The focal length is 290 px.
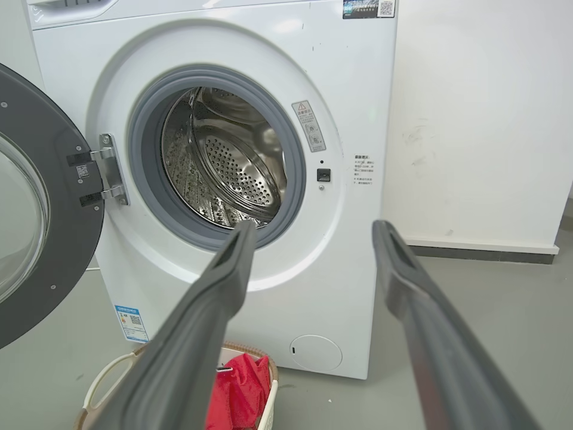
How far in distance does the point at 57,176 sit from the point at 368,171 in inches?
19.90

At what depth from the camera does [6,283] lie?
0.480m

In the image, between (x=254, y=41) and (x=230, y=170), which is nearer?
(x=254, y=41)

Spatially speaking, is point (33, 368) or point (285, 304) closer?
point (285, 304)

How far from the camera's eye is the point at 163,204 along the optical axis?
0.620 metres

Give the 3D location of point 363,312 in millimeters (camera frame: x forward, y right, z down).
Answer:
(559, 146, 186)

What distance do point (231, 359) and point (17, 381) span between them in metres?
0.577

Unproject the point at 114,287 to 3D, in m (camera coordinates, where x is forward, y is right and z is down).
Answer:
(0.713, -0.399, 0.168)

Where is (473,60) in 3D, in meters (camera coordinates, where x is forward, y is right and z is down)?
(0.832, 0.557, -0.462)

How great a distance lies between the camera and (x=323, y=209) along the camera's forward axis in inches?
20.15

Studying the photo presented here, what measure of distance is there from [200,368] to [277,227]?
47.6 cm

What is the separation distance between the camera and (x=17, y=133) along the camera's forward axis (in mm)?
454

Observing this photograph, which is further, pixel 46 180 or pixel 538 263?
pixel 538 263

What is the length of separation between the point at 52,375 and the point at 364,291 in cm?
78.6

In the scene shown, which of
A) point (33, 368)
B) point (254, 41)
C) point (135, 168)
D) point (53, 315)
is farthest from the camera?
point (53, 315)

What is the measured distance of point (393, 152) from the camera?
3.293 ft

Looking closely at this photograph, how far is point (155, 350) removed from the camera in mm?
71

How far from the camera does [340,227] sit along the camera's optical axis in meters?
0.497

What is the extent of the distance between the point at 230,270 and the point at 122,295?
747mm

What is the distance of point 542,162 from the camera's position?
881mm

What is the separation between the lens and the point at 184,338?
0.246 feet

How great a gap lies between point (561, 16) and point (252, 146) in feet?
3.085

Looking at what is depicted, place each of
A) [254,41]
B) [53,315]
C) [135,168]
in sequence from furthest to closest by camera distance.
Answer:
1. [53,315]
2. [135,168]
3. [254,41]
